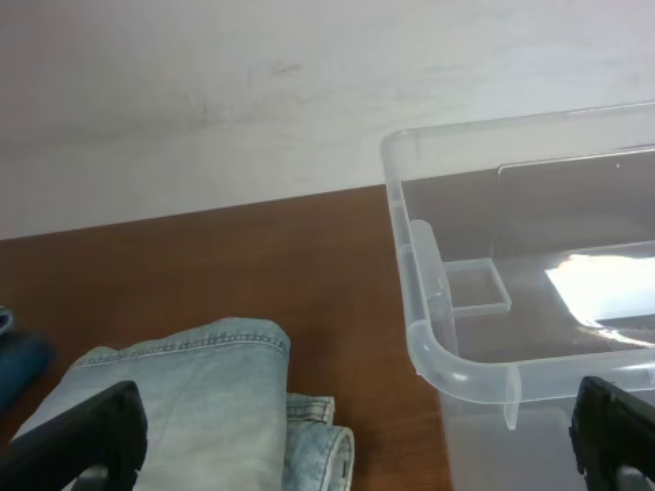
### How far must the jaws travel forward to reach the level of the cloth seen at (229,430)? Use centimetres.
10.7 cm.

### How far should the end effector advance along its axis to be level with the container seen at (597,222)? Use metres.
0.293 m.

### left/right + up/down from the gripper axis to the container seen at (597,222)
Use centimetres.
Right: 20.9 cm and down: 8.2 cm.

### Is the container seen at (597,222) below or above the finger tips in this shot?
Above.

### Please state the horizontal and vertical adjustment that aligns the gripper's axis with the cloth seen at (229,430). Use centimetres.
Left: 7.5 cm and down: 13.1 cm.

